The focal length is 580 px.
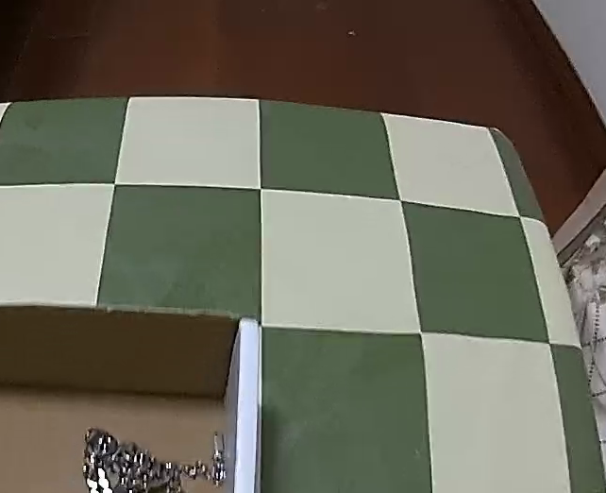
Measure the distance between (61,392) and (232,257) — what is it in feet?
0.331

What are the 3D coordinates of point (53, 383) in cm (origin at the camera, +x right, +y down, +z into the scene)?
(-10.1, 5.3, 21.5)

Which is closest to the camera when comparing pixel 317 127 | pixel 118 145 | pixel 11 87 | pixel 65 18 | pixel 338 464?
pixel 338 464

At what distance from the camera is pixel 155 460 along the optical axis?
21.0cm

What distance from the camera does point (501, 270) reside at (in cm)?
30.1

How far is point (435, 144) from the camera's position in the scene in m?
0.345

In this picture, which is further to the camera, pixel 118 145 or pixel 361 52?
pixel 361 52

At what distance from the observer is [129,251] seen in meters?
0.268

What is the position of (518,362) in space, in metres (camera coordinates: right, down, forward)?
(0.108, 0.052, 0.271)

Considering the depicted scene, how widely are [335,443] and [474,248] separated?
13.4cm

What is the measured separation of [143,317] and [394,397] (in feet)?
0.406

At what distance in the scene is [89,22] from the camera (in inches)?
41.86

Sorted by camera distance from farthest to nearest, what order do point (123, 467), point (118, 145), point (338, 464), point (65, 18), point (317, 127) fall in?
point (65, 18) > point (317, 127) > point (118, 145) > point (338, 464) > point (123, 467)

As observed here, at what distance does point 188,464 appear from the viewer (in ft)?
0.705

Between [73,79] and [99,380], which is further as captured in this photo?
[73,79]

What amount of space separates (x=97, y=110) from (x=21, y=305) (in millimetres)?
181

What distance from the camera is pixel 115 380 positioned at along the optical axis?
0.213 m

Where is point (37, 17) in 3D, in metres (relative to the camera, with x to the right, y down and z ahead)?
(-0.520, -0.506, 1.062)

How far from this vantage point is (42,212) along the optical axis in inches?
10.75

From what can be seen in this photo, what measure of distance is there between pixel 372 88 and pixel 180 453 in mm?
941

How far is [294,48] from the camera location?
3.570 ft

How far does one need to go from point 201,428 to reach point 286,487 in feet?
0.139
